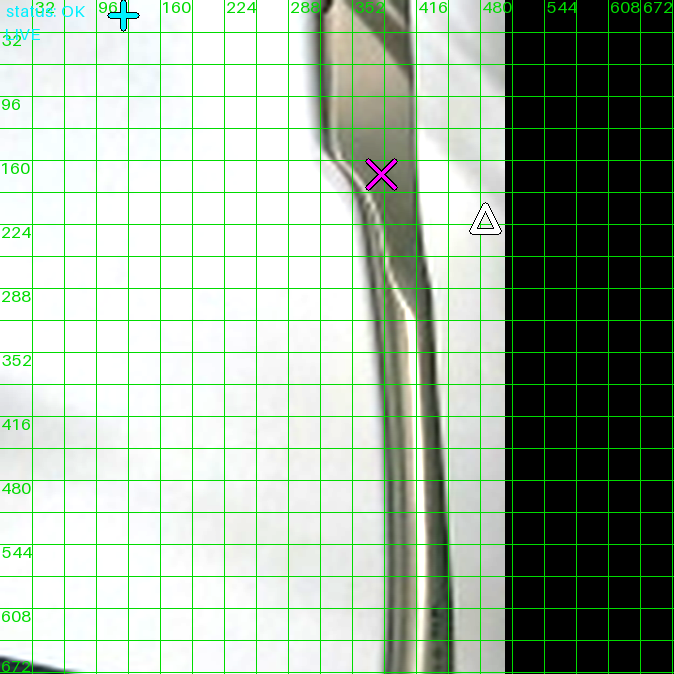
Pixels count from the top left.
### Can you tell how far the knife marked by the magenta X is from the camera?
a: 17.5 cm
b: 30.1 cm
a

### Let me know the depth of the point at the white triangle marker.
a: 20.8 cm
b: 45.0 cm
a

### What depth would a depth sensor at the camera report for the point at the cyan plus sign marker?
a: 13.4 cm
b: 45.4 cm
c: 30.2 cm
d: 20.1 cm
a

